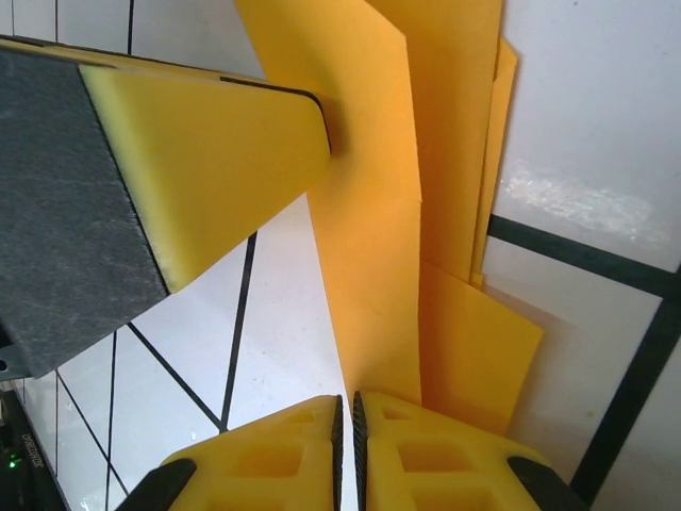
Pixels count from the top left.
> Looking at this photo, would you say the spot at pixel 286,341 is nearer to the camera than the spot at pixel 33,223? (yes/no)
no
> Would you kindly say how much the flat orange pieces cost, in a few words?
Sorry, the photo can't show that.
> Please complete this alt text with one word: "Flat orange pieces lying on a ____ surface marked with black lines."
White
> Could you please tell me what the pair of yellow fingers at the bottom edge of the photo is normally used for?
They are normally used for gripping and picking up objects.
